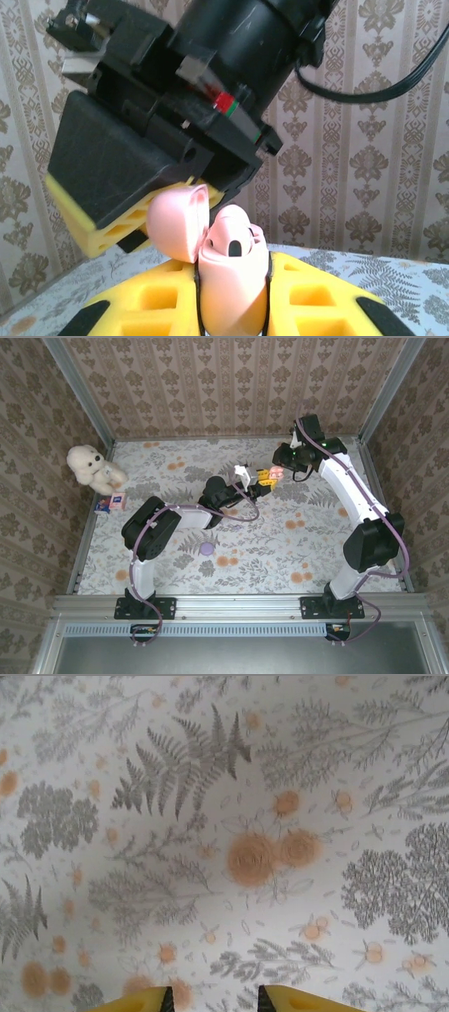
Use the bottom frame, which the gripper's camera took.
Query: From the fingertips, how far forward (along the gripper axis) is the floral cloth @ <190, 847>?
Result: 259 mm.
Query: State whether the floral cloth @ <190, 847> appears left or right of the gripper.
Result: Left.
